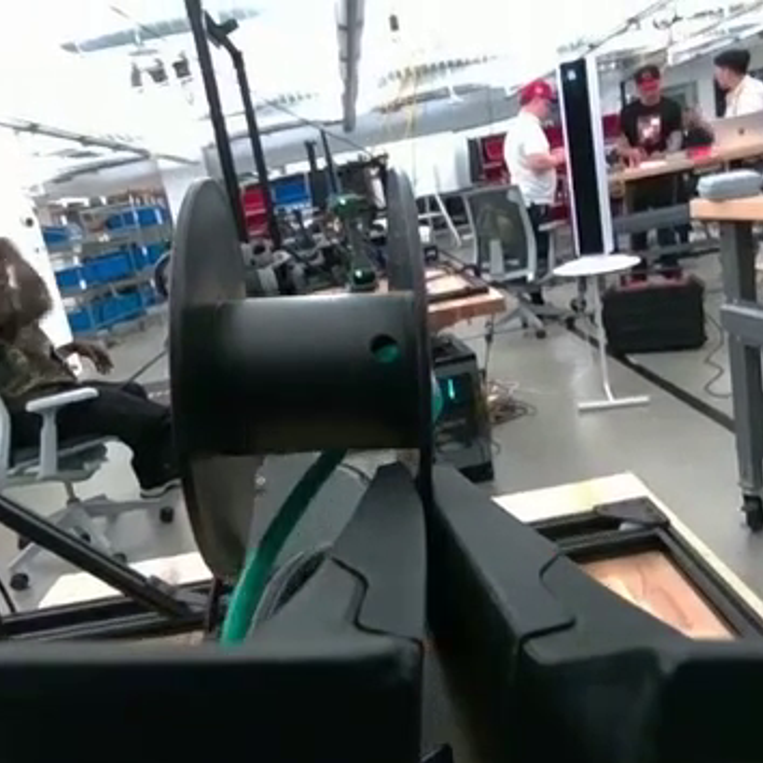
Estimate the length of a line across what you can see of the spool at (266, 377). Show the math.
Actual size ≈ 4.0 cm
Endpoints: (171, 381), (427, 372)
Size in the image = √((427 − 171)² + (381 − 372)²) = 256 px
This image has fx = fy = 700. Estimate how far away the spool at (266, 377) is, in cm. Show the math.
Depth = focal length × actual size / size in the image = 700 × 4.0 / 256 = 10.9 cm
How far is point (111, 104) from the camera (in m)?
5.413
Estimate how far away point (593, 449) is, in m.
3.057
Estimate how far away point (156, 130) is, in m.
5.524
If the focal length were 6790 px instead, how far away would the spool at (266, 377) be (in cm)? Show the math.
Depth = focal length × actual size / size in the image = 6790 × 4.0 / 256 = 106.1 cm
